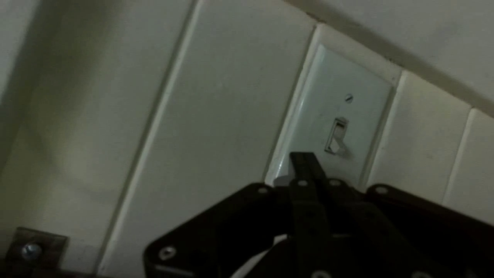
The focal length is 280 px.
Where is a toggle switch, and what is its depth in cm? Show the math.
Location: (335, 148)
Edge pixels: (333, 154), (346, 119)
Span in the image = √((346 − 333)² + (154 − 119)²) = 37 px
Real span ≈ 2.8 cm
Depth = focal length × real span ÷ span in the image = 280 × 2.8 ÷ 37 = 21.2 cm
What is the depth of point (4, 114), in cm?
13.8
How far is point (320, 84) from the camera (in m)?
0.201
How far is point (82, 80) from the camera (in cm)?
15.7
